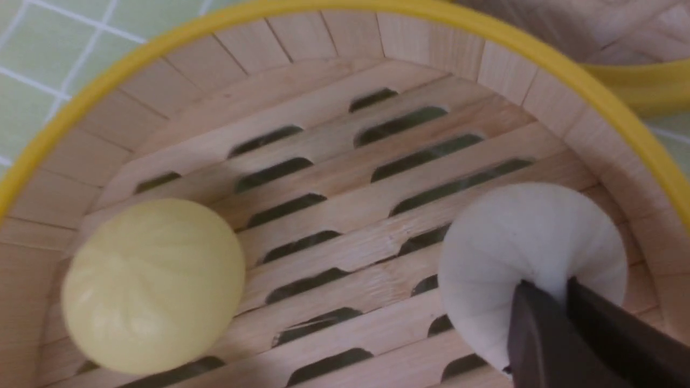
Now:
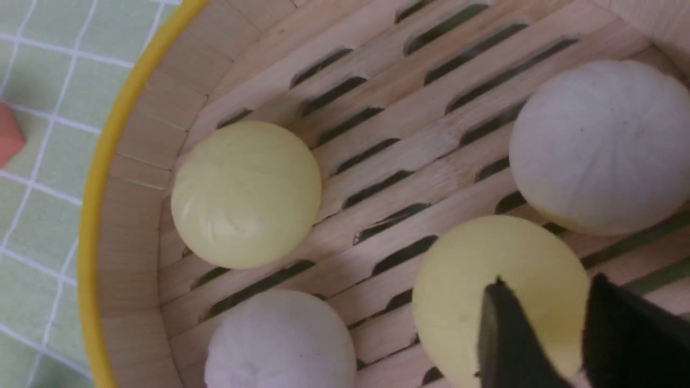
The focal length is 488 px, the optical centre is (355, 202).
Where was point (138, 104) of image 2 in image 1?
[44, 161]
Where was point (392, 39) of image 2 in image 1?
[343, 128]
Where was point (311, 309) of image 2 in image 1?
out of view
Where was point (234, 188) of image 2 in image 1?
[142, 276]
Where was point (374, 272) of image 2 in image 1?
[290, 382]
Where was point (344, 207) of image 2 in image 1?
[268, 301]
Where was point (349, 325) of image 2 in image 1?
out of view
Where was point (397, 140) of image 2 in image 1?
[336, 235]
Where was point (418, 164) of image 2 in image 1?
[354, 266]
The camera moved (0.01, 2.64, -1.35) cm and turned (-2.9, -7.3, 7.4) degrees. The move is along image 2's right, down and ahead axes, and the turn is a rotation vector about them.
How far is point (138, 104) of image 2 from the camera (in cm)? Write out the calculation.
In image 1: (44, 161)
Lens distortion: small
With the camera's turn undone = (44, 161) rotated by (2.9, 7.3, -7.4) degrees = (120, 174)
Disparity in y = 174 - 104 = 70 px
Pixels from centre = 174 - 202 = -28 px
Depth = (focal length * move down - pixels from centre * move ahead) / disparity = (488 * 2.64 - (-28) * (-1.35)) / 70 = (1288.32 - 37.8) / 70 = 1250.52 / 70 = 17.9 cm
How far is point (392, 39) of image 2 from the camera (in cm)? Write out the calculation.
In image 1: (343, 128)
Lens distortion: small
With the camera's turn undone = (343, 128) rotated by (2.9, 7.3, -7.4) degrees = (394, 100)
Disparity in y = 100 - 39 = 61 px
Pixels from centre = 100 - 202 = -102 px
Depth = (focal length * move down - pixels from centre * move ahead) / disparity = (488 * 2.64 - (-102) * (-1.35)) / 61 = (1288.32 - 137.7) / 61 = 1150.62 / 61 = 18.9 cm
